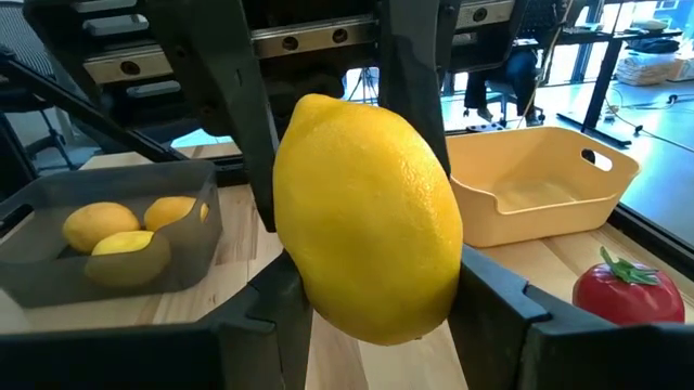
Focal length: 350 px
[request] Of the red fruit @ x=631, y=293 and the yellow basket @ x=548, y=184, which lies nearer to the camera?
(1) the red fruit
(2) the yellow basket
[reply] (1)
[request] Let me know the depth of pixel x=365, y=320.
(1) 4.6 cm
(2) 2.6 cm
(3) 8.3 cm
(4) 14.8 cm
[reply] (3)
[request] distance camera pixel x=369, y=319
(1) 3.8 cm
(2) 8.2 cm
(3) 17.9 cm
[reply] (2)
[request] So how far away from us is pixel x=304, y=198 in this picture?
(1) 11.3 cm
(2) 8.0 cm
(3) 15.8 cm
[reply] (2)
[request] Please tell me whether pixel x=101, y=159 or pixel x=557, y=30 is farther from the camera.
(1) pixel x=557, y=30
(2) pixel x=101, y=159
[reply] (1)
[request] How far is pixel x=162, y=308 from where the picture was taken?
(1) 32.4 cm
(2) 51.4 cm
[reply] (1)
